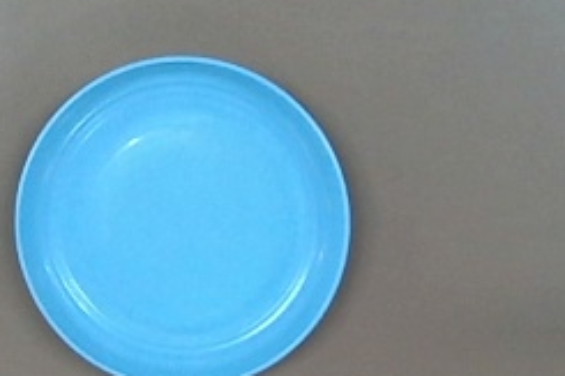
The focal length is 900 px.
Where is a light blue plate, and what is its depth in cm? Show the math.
Pixel: (185, 215)
Endpoints: (17, 223), (349, 223)
Span in the image = 349 - 17 = 332 px
Real span: about 20.0 cm
Distance from the camera = focal length * real span / span in the image = 900 * 20.0 / 332 = 54.2 cm
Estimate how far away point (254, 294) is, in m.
0.555
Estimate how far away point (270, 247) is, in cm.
54.9
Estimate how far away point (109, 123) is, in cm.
53.3
